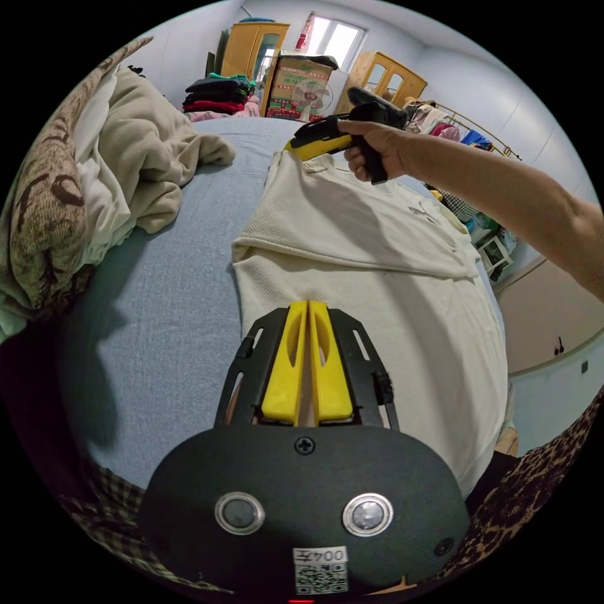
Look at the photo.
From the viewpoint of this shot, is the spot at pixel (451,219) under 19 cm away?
No.

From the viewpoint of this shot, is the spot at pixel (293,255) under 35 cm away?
Yes.

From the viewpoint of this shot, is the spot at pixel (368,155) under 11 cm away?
No.

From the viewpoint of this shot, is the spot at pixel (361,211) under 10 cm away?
No.

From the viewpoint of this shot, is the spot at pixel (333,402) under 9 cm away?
Yes.

